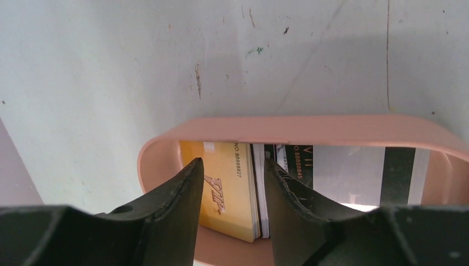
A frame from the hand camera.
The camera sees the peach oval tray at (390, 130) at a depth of 10.6 cm.
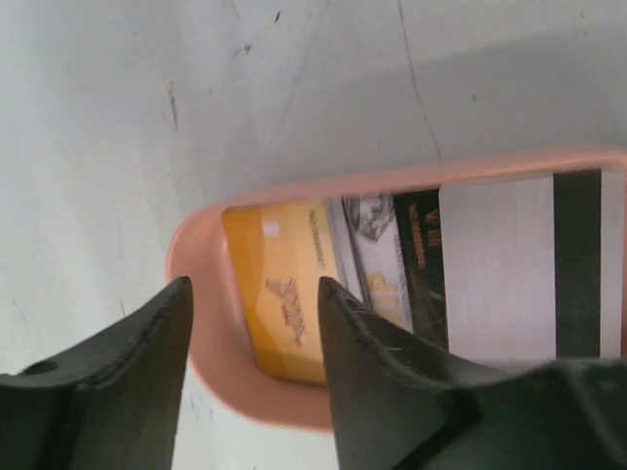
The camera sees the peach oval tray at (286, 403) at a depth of 20.0 cm.
